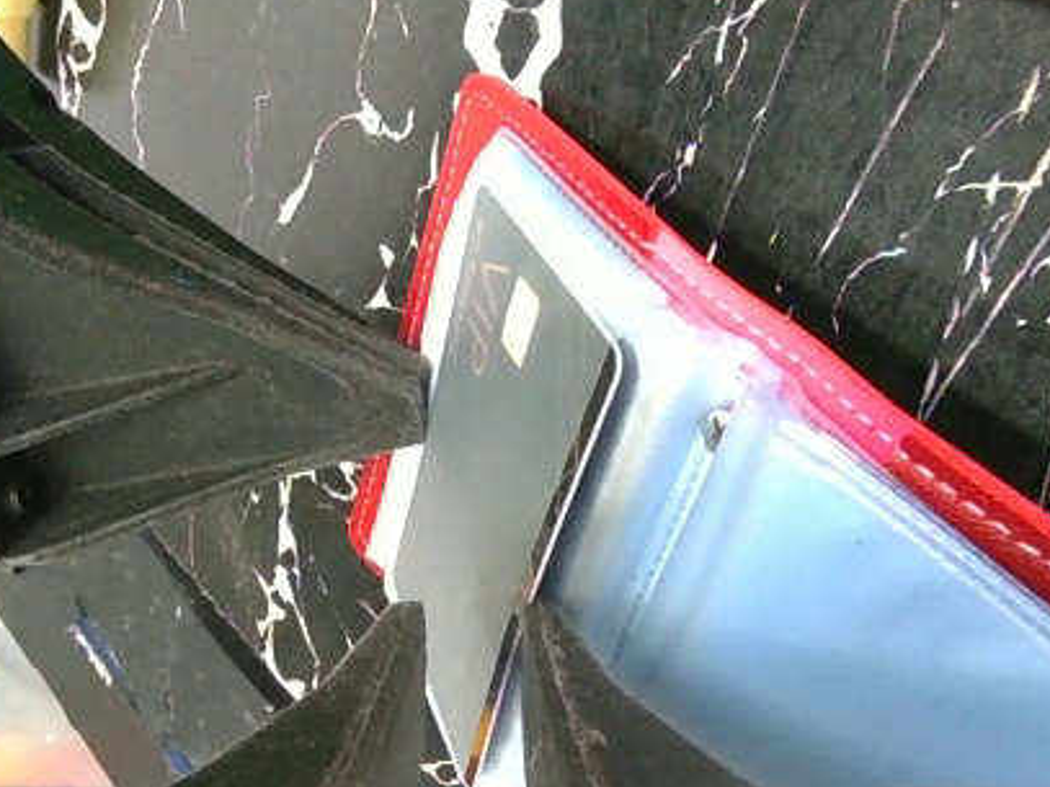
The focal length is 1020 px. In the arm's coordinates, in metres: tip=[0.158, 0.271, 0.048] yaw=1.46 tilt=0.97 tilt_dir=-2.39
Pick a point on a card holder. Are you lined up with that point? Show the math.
Card holder: at (785, 566)
Going straight down, the gripper lands at: (517, 609)
Gap right in the picture ≈ 0.048 m
Gap up in the picture ≈ 0.021 m
Picture right, in the arm's axes = (cos(yaw), sin(yaw)) = (cos(1.46), sin(1.46)) = (0.111, 0.994)
Picture up, in the arm's axes = (-sin(yaw), cos(yaw)) = (-0.994, 0.111)
Move = gap right × picture right + gap up × picture up = 0.048 × (0.111, 0.994) + 0.021 × (-0.994, 0.111) = (-0.016, 0.050) m
Goal = tip + move = (0.158, 0.271) + (-0.016, 0.050) = (0.142, 0.321) m
Length of the move = √((-0.016)² + 0.050²) = 0.052 m
Lined up (within 0.02 m)? 0.052 ≥ 0.02, so no
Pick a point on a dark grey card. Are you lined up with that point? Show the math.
Dark grey card: at (527, 367)
Going straight down, the gripper lands at: (517, 609)
Gap right in the picture ≈ 0.000 m
Gap up in the picture ≈ 0.036 m
Picture right, in the arm's axes = (cos(yaw), sin(yaw)) = (cos(1.46), sin(1.46)) = (0.111, 0.994)
Picture up, in the arm's axes = (-sin(yaw), cos(yaw)) = (-0.994, 0.111)
Move = gap right × picture right + gap up × picture up = 0.000 × (0.111, 0.994) + 0.036 × (-0.994, 0.111) = (-0.036, 0.004) m
Goal = tip + move = (0.158, 0.271) + (-0.036, 0.004) = (0.122, 0.275) m
Length of the move = √((-0.036)² + 0.004²) = 0.036 m
Lined up (within 0.02 m)? 0.036 ≥ 0.02, so no
